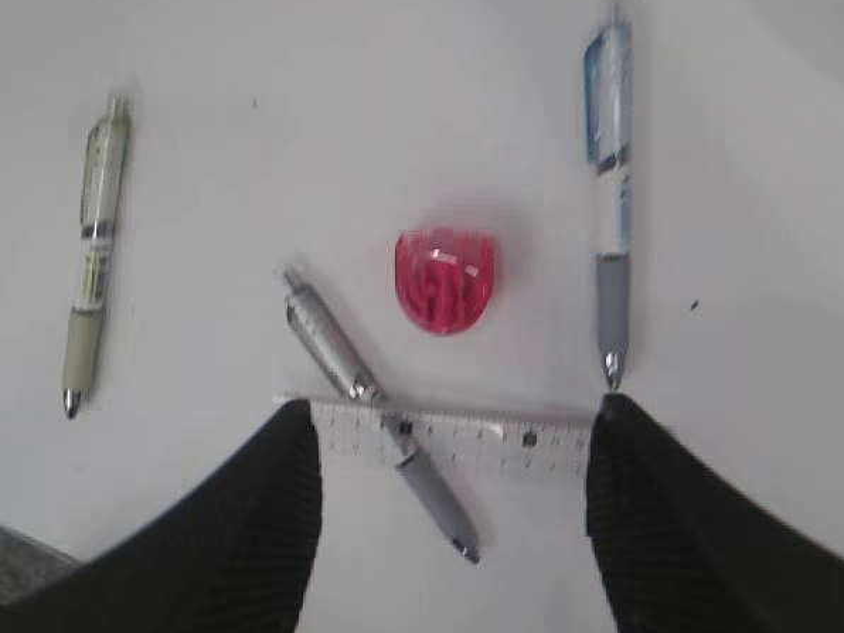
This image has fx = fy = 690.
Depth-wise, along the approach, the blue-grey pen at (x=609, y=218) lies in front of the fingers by 13.6 cm.
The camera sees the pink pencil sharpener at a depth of 25.9 cm.
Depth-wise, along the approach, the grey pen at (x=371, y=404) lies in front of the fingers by 13.7 cm.
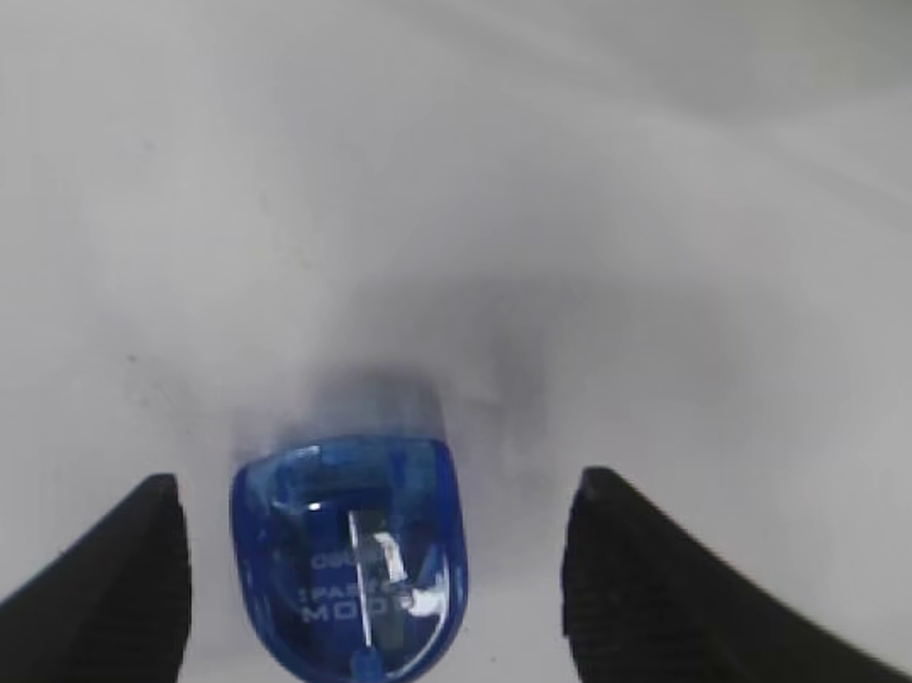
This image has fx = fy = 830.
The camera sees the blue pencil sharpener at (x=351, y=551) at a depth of 12.8 cm.
